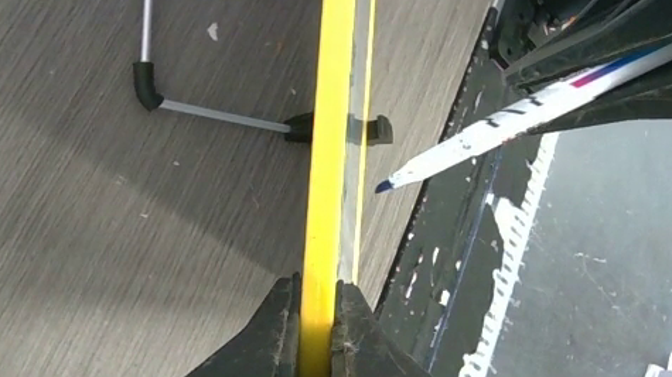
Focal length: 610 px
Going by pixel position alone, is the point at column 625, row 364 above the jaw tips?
no
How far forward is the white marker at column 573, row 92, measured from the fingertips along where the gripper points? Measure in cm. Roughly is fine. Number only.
6
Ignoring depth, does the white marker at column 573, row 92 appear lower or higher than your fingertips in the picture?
higher
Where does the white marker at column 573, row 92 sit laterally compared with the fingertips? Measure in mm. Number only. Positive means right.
79
